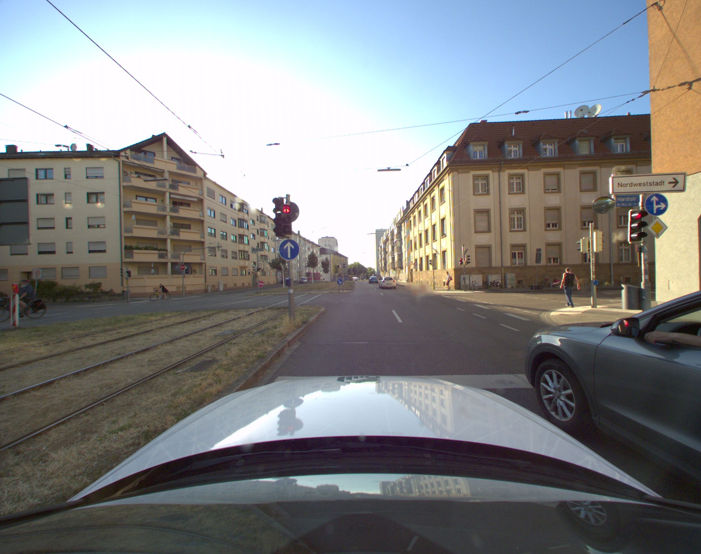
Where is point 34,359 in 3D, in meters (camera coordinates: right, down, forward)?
(-6.22, 1.60, 5.33)

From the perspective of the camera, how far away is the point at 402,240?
51.3 m

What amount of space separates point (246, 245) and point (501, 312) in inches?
1777

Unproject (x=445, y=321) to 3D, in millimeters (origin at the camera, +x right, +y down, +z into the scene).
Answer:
(3100, 1430, 8513)

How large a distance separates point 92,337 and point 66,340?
507 millimetres

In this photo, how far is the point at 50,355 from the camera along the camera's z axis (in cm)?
550

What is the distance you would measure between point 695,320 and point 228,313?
1257cm

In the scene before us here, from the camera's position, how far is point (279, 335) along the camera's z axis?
21.7 ft

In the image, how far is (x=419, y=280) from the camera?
38206 millimetres

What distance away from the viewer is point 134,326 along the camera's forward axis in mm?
8834

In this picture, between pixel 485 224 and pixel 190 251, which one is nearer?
pixel 485 224

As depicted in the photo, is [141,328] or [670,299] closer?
[670,299]

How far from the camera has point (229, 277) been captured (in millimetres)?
42538

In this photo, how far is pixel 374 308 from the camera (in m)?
12.3

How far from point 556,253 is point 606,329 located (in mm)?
28671

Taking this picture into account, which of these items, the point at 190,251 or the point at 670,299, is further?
the point at 190,251

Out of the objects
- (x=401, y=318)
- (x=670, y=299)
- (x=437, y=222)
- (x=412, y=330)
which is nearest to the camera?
(x=670, y=299)

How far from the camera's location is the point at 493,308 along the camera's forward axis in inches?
451

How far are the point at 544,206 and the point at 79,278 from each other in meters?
49.4

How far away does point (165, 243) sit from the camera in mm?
32053

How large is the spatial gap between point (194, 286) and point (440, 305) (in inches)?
1258

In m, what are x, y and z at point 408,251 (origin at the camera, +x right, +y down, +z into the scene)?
(10.26, -4.40, 46.00)

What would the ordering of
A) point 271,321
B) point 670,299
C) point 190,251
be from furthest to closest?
1. point 190,251
2. point 271,321
3. point 670,299
